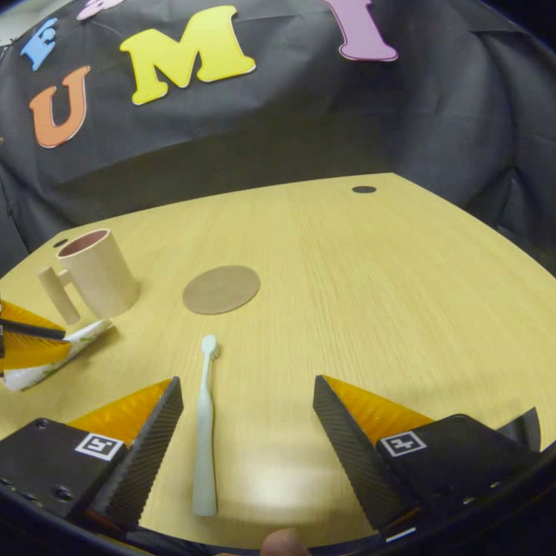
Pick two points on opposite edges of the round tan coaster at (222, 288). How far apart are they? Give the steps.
Real span ≈ 9.0 cm
Edges: (183, 301), (259, 279)
Span in the image = √((259 - 183)² + (301 - 279)²) = 79 px
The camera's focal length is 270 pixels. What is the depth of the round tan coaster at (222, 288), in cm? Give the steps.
Depth = focal length × real span / span in the image = 270 × 9.0 / 79 = 30.8 cm
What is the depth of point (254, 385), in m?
0.178
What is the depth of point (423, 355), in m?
0.163
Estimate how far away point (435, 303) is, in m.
0.206
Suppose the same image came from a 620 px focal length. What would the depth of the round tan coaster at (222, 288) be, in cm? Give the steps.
Depth = focal length × real span / span in the image = 620 × 9.0 / 79 = 70.6 cm
